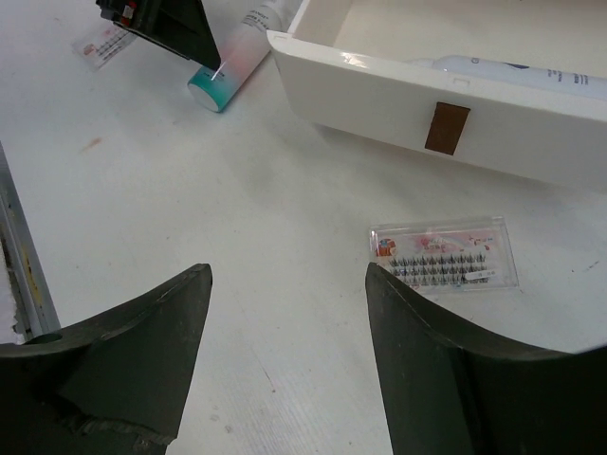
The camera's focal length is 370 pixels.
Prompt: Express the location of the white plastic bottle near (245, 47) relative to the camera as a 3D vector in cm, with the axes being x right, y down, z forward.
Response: (-6.4, -20.3, 40.5)

